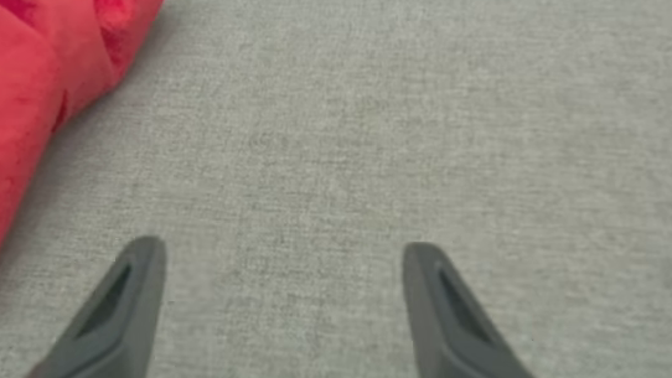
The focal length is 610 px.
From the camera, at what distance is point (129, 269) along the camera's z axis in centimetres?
9.4

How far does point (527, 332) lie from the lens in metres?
0.132

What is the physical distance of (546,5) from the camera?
23.2 centimetres

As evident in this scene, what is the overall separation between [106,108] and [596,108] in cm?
15.3

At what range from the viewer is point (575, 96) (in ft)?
0.619

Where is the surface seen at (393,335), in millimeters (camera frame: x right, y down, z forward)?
(12, 32, 133)

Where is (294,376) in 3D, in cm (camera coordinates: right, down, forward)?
(-0.9, 4.0, 12.8)

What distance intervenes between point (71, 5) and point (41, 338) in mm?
100

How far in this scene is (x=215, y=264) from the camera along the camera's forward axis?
0.149 meters

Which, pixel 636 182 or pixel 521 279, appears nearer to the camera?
pixel 521 279

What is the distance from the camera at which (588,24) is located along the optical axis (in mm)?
219

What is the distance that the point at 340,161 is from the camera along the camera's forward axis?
0.173 m

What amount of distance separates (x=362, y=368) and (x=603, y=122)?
0.340ft

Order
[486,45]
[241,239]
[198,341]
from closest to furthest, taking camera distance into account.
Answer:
[198,341] → [241,239] → [486,45]

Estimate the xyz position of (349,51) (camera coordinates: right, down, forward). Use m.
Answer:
(0.004, -0.047, 0.214)

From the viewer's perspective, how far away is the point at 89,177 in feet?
0.572

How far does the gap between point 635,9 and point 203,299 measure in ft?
0.608

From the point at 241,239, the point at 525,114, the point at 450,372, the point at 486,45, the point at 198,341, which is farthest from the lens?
the point at 486,45

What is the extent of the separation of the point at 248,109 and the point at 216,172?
0.030m

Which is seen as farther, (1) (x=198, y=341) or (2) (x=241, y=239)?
(2) (x=241, y=239)

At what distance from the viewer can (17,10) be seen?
6.73 inches

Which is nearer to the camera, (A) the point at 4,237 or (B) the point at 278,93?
(A) the point at 4,237

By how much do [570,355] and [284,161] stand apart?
8.9cm
